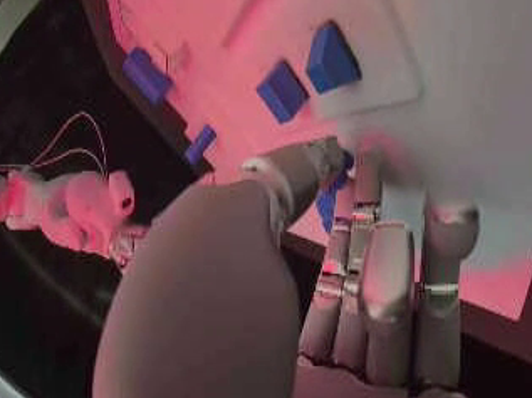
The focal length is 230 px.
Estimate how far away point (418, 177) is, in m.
0.113
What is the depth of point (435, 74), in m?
0.069
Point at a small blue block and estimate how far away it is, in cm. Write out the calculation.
Location: (329, 64)
Edges: (315, 34), (341, 85)
Size in pixels = √((341 − 315)² + (85 − 34)²) = 57 px
True size ≈ 2.1 cm
Distance from the camera = focal length × true size ÷ size in pixels = 230 × 2.1 ÷ 57 = 8.5 cm
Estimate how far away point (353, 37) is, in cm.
7.7
